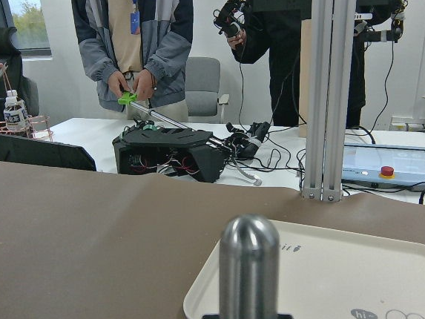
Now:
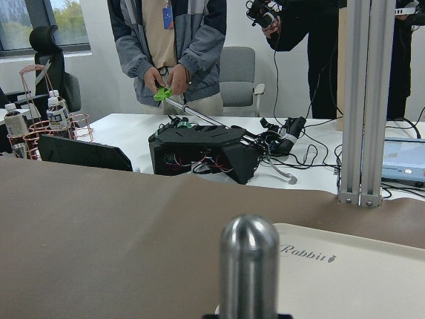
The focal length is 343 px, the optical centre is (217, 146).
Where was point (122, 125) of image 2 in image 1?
[84, 129]
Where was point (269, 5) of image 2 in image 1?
[235, 15]
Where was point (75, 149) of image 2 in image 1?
[34, 149]
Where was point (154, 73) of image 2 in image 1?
[119, 77]
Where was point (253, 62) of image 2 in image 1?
[218, 73]
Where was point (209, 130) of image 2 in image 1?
[175, 133]
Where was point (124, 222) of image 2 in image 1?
[88, 220]
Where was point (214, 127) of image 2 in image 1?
[181, 130]
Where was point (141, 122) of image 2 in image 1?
[104, 126]
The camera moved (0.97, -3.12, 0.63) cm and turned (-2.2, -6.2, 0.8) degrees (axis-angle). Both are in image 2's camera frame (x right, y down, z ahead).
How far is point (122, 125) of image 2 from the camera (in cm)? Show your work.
In image 1: (84, 129)
Lens distortion: small
Without the rotation = (84, 129) rotated by (2.2, 6.2, -0.8) degrees = (125, 118)
Parallax in y = 118 - 125 = -7 px, too small to triangulate
Estimated depth ≈ 150.5 cm
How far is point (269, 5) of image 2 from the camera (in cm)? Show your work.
In image 1: (235, 15)
Lens distortion: small
Without the rotation = (235, 15) rotated by (2.2, 6.2, -0.8) degrees = (271, -2)
Parallax in y = -2 - 5 = -7 px, too small to triangulate
Estimated depth ≈ 123.6 cm
